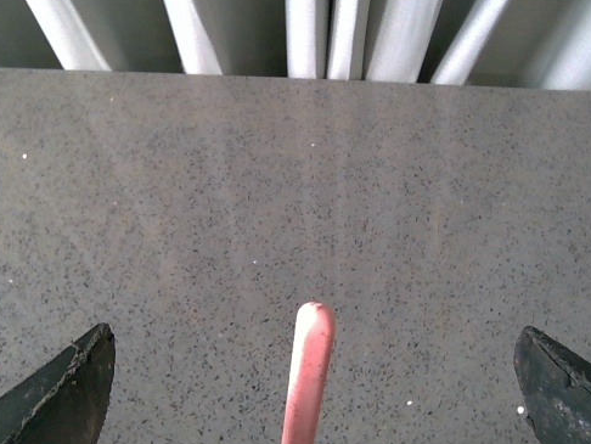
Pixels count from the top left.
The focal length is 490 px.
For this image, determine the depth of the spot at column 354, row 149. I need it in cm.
39.4
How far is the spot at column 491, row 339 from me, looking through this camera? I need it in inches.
11.9
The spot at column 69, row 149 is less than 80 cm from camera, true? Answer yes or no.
Yes
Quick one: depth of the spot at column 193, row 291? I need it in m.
0.327
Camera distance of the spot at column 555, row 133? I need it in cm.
39.5
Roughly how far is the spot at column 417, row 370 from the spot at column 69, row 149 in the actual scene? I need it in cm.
32.8
